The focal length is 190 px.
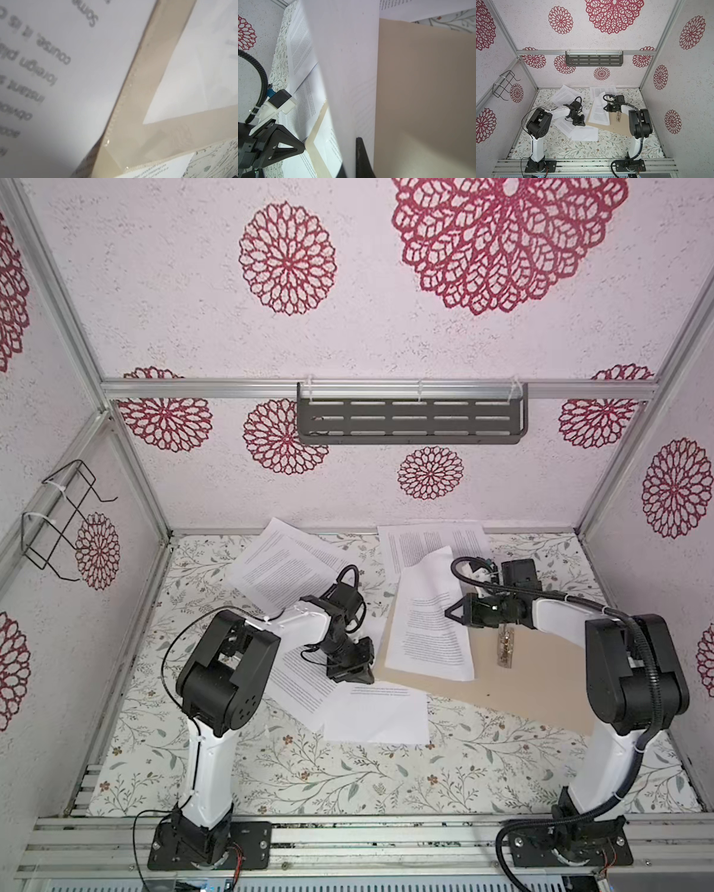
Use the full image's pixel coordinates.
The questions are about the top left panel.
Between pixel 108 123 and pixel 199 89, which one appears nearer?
pixel 108 123

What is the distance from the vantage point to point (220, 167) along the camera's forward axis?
1.022 ft

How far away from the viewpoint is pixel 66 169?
0.074 meters

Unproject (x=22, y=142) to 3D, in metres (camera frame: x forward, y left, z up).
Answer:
(0.054, 0.030, -0.015)

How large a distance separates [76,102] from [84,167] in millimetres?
35

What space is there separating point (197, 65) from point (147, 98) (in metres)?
0.029

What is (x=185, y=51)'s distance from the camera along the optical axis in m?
0.080

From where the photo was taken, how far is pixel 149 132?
99 millimetres

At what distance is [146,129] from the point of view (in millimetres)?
96

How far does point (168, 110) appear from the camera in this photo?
0.320 feet

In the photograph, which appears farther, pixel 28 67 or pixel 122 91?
pixel 122 91

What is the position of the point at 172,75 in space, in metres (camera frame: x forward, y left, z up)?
(0.084, -0.022, 0.005)

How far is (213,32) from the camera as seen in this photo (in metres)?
0.086

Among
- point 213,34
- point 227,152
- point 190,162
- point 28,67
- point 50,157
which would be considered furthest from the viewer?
point 227,152

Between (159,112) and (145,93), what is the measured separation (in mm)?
19

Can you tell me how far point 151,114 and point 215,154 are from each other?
17.8 centimetres

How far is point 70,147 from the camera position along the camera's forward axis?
0.068 meters

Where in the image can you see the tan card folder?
(150, 68)
